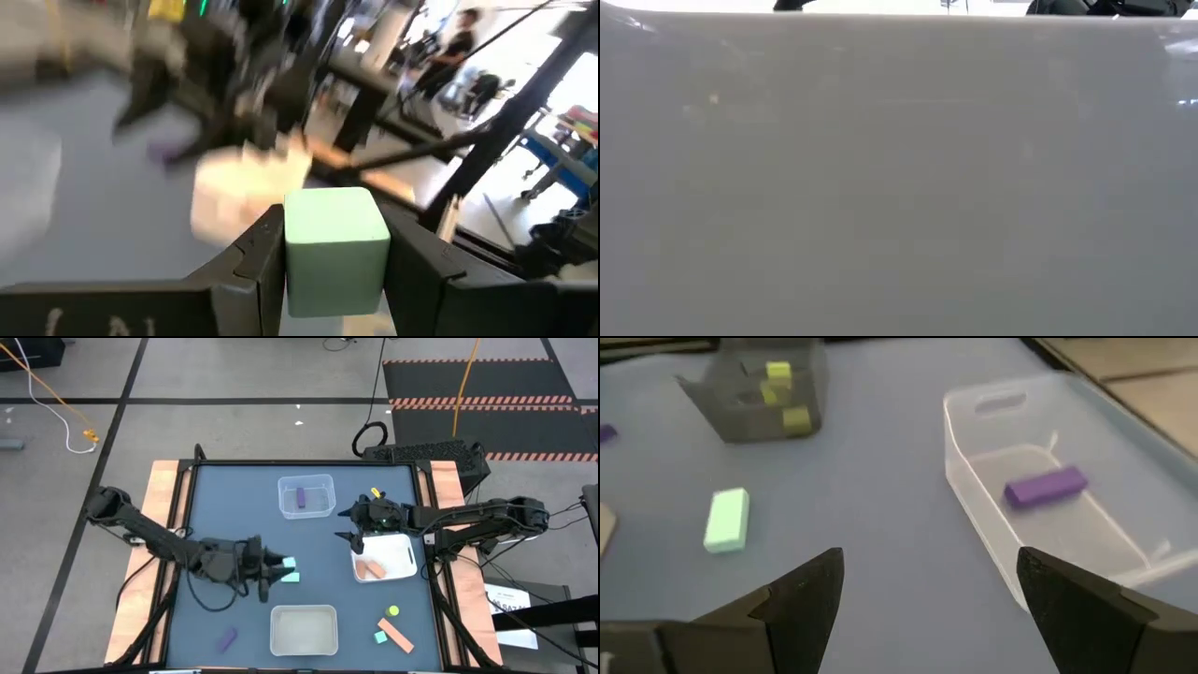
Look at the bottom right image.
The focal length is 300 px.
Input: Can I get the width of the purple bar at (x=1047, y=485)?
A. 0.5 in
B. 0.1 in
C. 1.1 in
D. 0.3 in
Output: C
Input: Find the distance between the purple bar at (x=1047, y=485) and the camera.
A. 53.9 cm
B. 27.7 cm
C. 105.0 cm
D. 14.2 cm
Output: B
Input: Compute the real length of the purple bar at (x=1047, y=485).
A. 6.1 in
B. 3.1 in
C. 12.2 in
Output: B
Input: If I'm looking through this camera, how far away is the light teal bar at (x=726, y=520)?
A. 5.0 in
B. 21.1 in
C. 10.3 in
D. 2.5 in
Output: C
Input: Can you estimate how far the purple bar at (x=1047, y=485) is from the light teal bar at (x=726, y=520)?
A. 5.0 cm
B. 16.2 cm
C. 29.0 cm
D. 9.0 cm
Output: C
